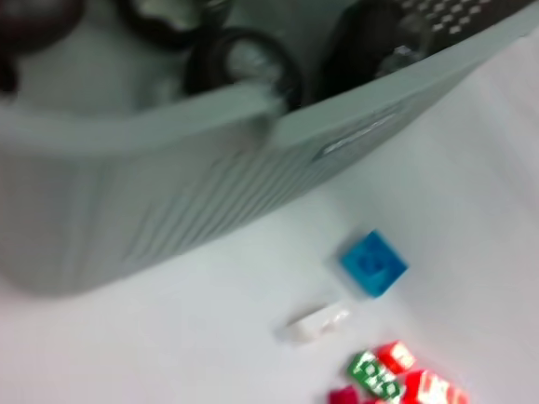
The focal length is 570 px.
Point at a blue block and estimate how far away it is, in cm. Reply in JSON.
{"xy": [372, 262], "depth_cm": 35.4}
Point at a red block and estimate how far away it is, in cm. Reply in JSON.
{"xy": [395, 355], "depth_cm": 33.3}
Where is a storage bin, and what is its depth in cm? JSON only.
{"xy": [87, 181], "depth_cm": 15.4}
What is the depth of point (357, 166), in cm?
39.5
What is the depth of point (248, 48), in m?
0.342
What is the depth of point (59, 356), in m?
0.282
